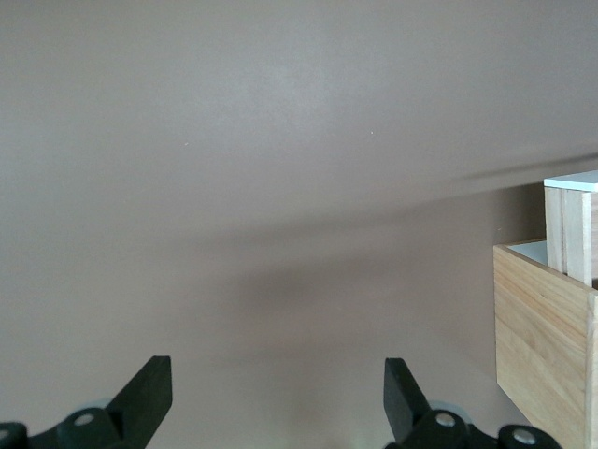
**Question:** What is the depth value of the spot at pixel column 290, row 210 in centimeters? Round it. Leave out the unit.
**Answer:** 56

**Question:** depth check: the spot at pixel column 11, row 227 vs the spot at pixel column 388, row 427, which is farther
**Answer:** spot at pixel column 388, row 427

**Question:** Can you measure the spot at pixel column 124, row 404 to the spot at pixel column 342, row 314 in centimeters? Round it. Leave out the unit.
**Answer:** 51

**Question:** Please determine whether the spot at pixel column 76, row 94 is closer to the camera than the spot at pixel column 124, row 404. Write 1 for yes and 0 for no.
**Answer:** 0

